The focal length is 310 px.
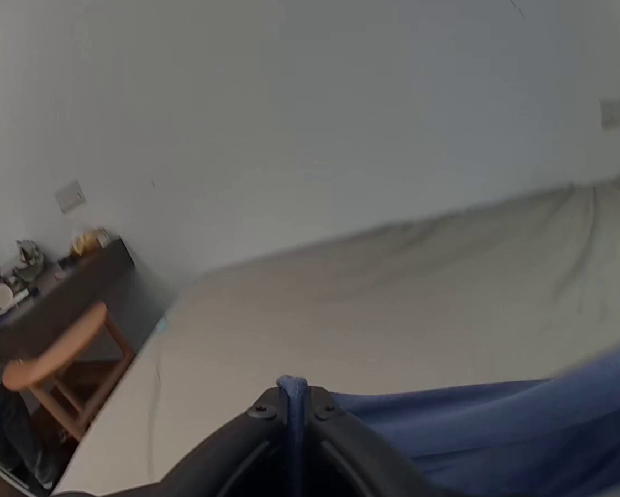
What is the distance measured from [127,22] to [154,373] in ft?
3.615

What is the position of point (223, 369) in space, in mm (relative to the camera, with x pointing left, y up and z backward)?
(183, -258, -621)

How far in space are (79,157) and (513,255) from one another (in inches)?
57.94

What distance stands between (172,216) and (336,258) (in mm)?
607

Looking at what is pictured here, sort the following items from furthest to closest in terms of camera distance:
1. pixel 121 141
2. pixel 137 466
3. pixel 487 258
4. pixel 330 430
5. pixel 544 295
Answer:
pixel 121 141 > pixel 487 258 > pixel 544 295 > pixel 137 466 > pixel 330 430

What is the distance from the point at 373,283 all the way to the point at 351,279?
0.220 ft

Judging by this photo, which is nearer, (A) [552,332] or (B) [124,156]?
(A) [552,332]

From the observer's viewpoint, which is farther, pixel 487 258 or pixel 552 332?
pixel 487 258

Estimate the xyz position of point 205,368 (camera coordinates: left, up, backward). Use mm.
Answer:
(230, -267, -638)

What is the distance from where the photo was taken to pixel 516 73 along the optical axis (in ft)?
2.492

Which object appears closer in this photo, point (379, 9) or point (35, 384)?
point (35, 384)

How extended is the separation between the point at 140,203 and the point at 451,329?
1071 millimetres

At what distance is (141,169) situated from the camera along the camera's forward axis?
987 mm

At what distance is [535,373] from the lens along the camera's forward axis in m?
0.381

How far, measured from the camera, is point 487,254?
2.313 feet

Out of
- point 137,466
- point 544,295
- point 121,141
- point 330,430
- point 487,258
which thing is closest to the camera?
point 330,430

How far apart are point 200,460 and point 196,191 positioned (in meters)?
1.042

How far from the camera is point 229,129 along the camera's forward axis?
0.917 metres

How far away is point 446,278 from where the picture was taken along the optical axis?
0.680 m

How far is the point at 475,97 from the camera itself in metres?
0.812

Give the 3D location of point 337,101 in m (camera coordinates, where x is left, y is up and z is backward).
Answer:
(-0.085, 0.434, -0.861)

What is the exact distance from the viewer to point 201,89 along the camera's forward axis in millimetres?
864

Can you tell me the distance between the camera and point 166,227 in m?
1.079
